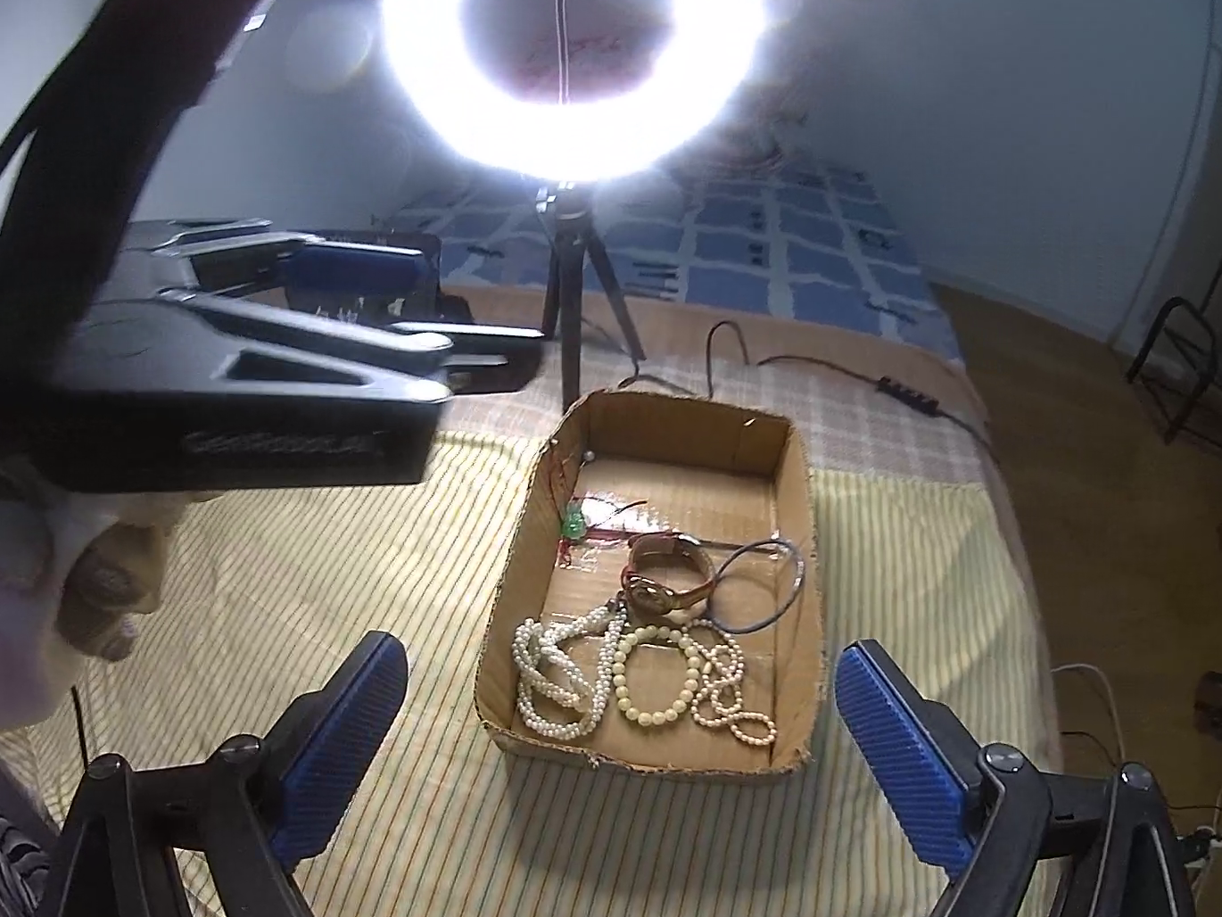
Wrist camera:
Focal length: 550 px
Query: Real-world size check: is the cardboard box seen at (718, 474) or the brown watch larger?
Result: cardboard box
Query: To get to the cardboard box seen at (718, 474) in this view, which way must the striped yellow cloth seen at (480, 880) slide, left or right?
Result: right
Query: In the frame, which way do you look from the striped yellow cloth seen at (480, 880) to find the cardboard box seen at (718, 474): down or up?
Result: up
